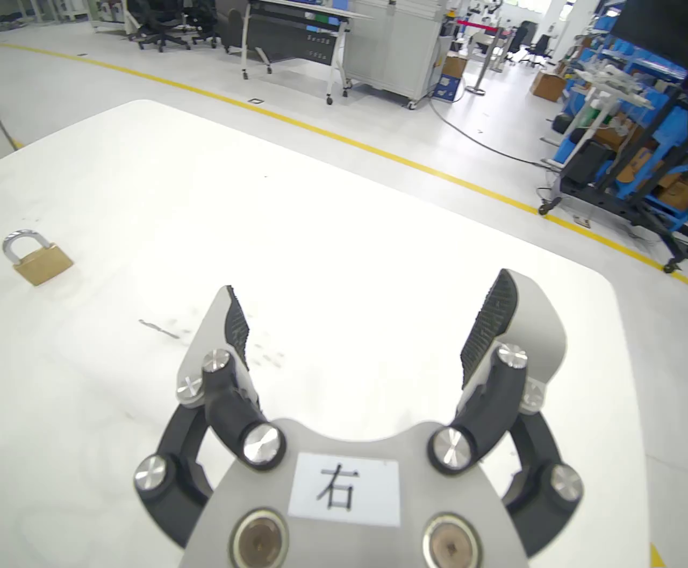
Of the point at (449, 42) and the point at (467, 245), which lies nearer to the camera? The point at (467, 245)
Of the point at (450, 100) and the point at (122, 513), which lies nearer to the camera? The point at (122, 513)
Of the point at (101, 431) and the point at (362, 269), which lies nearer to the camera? The point at (101, 431)
